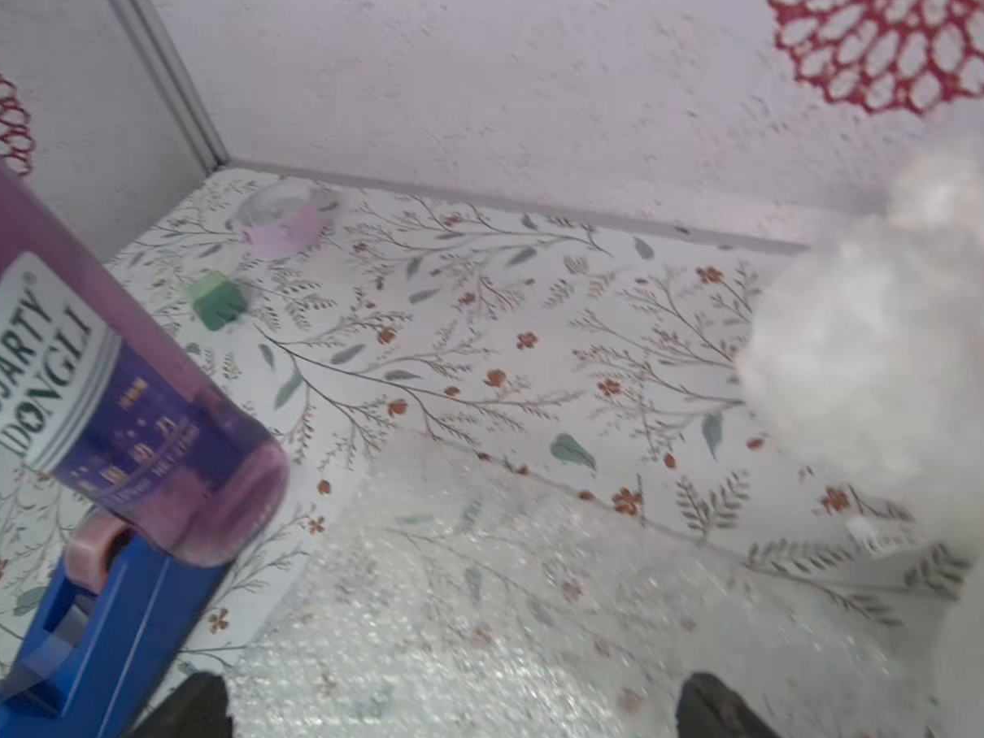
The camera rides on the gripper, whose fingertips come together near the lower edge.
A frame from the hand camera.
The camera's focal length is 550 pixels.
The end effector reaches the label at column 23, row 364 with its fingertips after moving 11 centimeters to the left, 3 centimeters up and 6 centimeters forward.
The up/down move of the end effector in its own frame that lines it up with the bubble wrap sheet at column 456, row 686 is 16 centimeters down.
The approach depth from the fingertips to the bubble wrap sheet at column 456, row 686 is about 13 centimeters.
